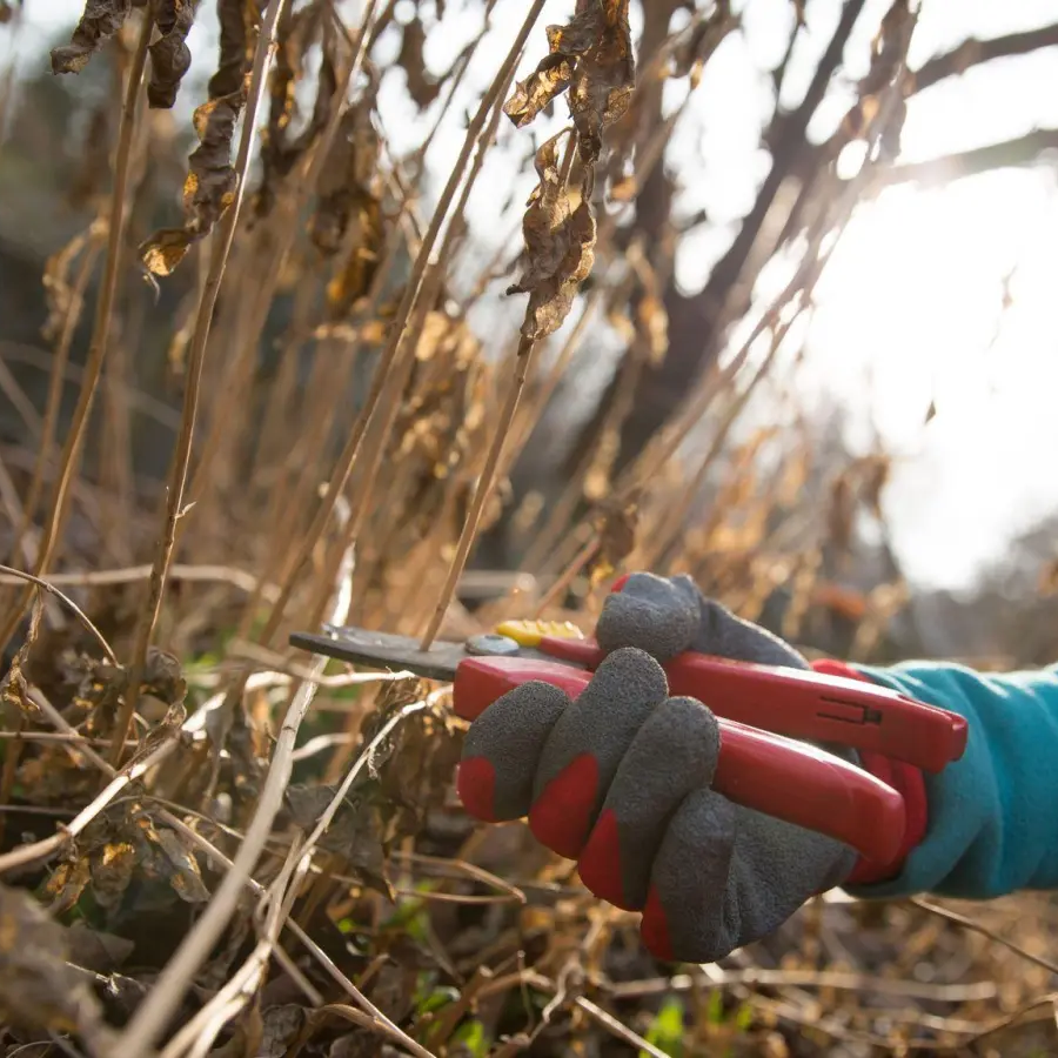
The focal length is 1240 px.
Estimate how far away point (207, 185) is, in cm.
33.5
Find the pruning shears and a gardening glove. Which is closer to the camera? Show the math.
Pruning shears: pixel (729, 695), depth ≈ 45.4 cm
Gardening glove: pixel (651, 782), depth ≈ 37.0 cm
Compare the depths: 37.0 < 45.4
Closer to the camera: gardening glove
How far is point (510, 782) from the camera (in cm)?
39.1
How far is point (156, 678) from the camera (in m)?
0.397
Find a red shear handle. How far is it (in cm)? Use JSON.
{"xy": [738, 763], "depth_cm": 38.7}
